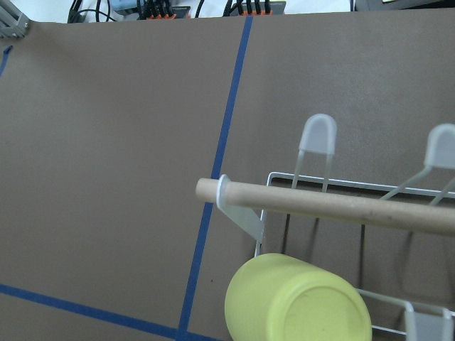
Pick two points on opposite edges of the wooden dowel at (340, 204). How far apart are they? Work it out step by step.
Actual size: about 1.3 cm
Edge pixels: (338, 220), (342, 194)
Apparent size = sqrt((342 - 338)^2 + (220 - 194)^2) = 26 px
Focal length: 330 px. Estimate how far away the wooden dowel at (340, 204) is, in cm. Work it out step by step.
Distance = focal length * actual size / apparent size = 330 * 1.3 / 26 = 16.5 cm
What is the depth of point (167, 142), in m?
0.409
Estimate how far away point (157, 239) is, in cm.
36.9
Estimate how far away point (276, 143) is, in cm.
37.3
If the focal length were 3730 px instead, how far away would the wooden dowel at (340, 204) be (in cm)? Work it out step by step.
Distance = focal length * actual size / apparent size = 3730 * 1.3 / 26 = 186.5 cm
